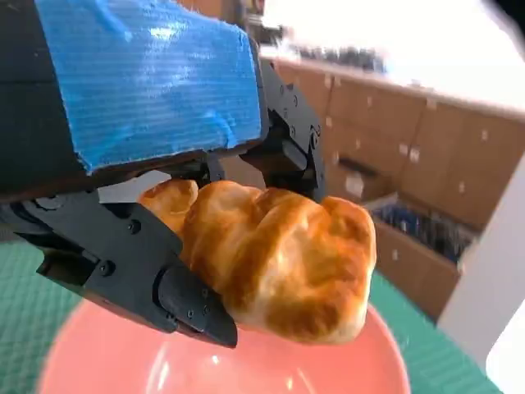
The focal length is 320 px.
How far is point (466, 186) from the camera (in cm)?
154.6
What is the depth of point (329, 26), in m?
2.297
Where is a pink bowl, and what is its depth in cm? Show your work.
Location: (106, 362)
Edge pixels: (52, 347), (398, 347)
Size in pixels = 398 − 52 = 346 px
True size ≈ 20.5 cm
Distance from the camera = focal length × true size / size in pixels = 320 × 20.5 / 346 = 19.0 cm
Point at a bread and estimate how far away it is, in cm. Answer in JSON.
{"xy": [279, 263], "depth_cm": 11.1}
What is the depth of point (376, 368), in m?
0.216
